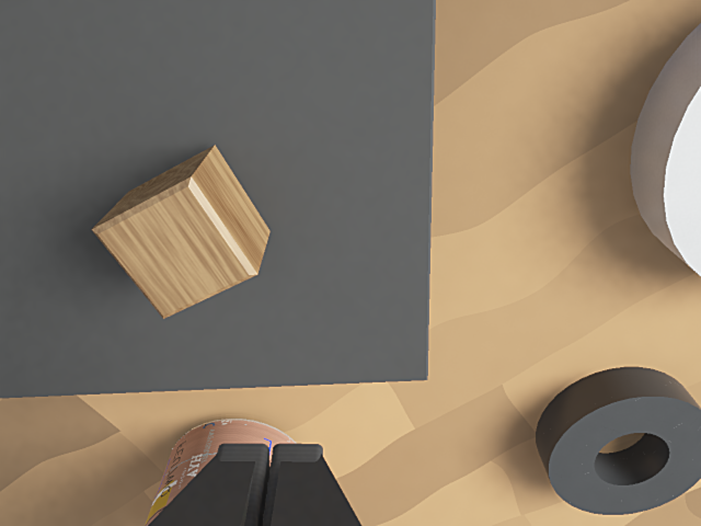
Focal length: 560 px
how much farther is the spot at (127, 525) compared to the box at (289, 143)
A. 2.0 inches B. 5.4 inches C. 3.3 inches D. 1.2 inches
B. 5.4 inches

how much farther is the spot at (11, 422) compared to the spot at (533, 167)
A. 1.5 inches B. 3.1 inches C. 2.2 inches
C. 2.2 inches

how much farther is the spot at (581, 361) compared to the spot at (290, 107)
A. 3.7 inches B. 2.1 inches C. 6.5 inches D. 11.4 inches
A. 3.7 inches

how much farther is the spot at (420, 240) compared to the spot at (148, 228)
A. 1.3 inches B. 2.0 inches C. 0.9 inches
A. 1.3 inches

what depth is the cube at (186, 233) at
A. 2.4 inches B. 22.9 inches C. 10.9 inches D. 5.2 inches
D. 5.2 inches

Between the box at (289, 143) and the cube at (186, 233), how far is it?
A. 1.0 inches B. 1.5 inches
B. 1.5 inches

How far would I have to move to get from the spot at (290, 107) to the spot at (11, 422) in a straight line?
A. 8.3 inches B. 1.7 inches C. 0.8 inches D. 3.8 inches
A. 8.3 inches

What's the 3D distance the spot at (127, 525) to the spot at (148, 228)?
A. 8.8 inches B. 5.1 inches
A. 8.8 inches

